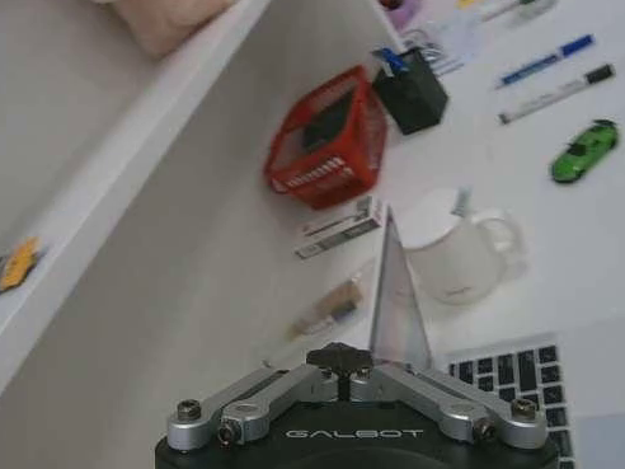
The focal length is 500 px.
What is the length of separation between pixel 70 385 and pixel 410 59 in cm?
66.6

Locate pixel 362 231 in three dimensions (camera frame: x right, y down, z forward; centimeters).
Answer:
(7.3, -0.3, 73.2)

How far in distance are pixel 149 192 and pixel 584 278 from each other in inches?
19.86

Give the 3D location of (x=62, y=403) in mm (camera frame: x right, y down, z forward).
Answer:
(-242, 164, 479)

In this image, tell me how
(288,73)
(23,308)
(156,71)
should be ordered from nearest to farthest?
(23,308) < (156,71) < (288,73)

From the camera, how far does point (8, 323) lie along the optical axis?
24.5cm

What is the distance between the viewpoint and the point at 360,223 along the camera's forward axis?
0.721 metres

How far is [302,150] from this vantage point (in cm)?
92.7

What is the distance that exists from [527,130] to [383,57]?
27.7cm

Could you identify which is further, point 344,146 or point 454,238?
point 344,146

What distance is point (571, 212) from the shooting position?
523 mm

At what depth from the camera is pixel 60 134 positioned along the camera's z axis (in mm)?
568

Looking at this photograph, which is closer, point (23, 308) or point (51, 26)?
point (23, 308)

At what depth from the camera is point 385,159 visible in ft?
2.764

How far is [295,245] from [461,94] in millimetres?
374

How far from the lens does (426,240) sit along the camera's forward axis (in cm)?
48.6

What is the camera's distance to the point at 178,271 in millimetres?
640

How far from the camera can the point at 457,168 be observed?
2.306 feet

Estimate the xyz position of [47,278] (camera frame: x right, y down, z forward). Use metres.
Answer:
(-0.142, 0.024, 0.266)

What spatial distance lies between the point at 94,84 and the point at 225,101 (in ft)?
0.792

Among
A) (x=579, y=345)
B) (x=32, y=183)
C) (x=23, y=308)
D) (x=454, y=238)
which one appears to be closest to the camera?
(x=23, y=308)

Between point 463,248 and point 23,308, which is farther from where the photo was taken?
point 463,248

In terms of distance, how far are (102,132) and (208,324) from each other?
0.882 ft
